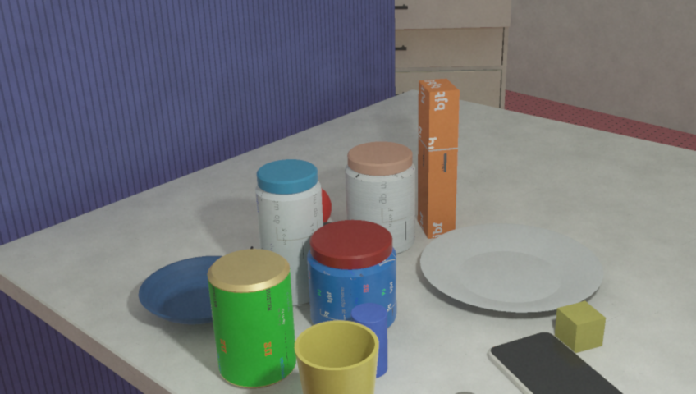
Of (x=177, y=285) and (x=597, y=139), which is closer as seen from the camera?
(x=177, y=285)

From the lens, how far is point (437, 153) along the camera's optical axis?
0.922 m

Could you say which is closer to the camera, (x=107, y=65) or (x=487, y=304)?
(x=487, y=304)

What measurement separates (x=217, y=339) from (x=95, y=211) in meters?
0.448

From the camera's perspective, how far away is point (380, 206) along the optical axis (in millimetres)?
896

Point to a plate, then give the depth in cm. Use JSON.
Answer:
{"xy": [511, 268], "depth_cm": 88.9}

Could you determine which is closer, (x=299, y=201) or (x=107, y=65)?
(x=299, y=201)

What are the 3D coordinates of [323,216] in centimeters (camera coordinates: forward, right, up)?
(97.5, -3.0, -2.4)

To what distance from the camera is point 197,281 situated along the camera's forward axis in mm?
878

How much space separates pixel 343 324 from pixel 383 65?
39.46 inches

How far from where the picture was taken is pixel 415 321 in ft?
2.636

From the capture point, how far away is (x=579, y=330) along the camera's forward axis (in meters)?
0.735

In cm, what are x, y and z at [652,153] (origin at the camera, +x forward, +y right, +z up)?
(120.6, 47.4, 6.8)

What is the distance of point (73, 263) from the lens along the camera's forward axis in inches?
36.96

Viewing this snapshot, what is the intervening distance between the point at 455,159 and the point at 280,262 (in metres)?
0.315

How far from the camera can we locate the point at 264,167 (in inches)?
31.89

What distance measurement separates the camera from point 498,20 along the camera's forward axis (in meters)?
2.312

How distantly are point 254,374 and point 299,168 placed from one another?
0.717ft
